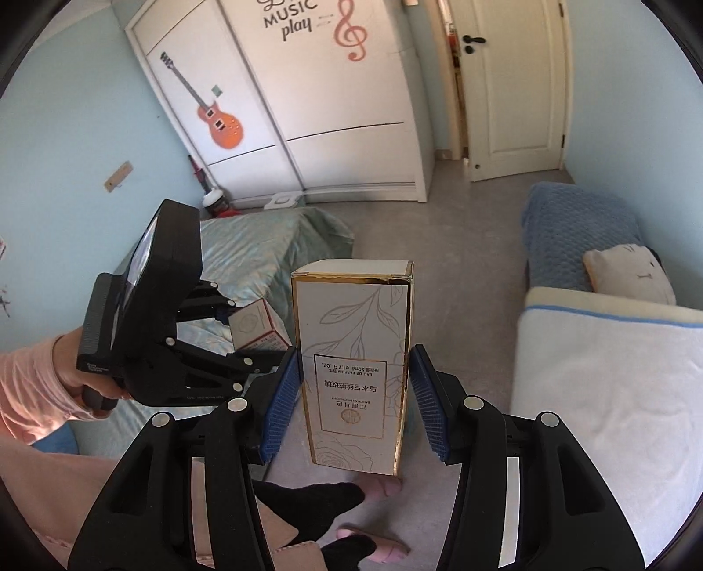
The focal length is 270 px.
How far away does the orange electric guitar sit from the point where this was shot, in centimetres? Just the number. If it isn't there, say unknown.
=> 147.8
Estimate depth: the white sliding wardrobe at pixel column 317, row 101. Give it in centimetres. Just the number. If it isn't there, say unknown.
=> 121.8
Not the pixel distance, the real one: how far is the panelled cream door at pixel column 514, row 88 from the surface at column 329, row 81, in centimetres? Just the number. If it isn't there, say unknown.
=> 101.8
